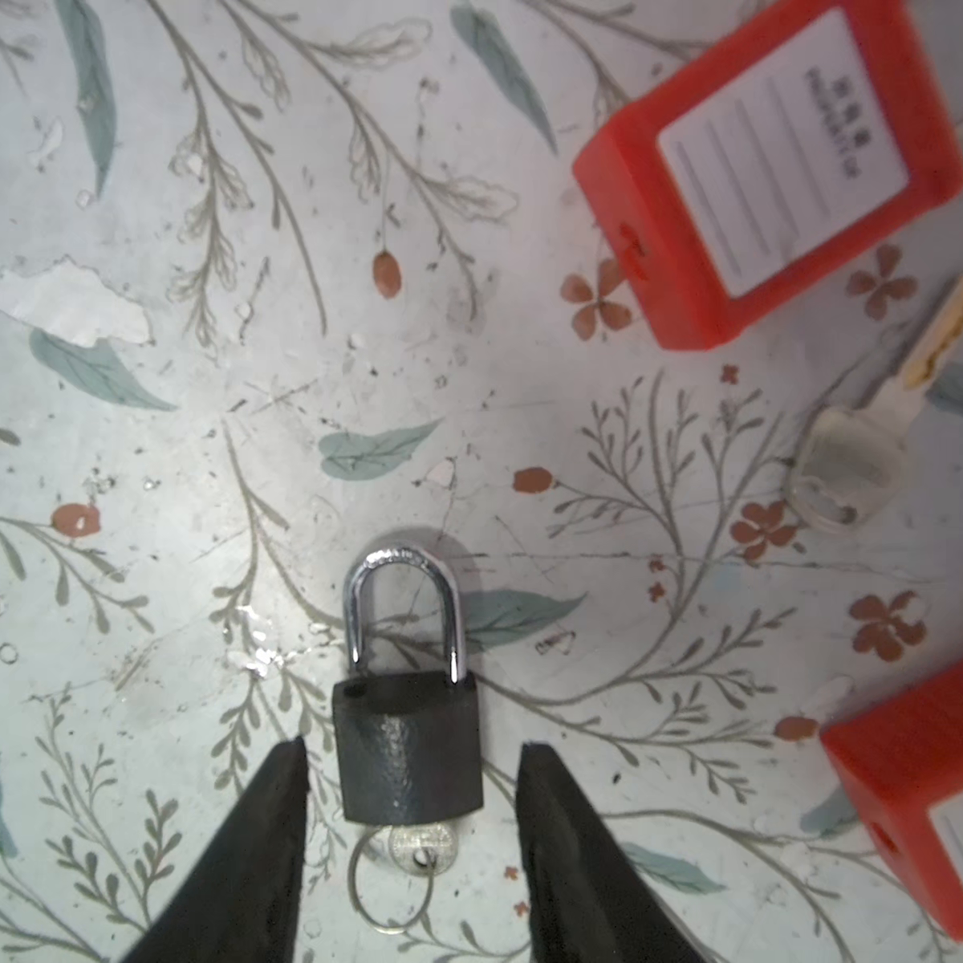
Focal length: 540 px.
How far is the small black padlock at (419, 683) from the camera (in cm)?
11.5
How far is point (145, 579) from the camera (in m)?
0.122
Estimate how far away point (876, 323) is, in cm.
10.7
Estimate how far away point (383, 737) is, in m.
0.112
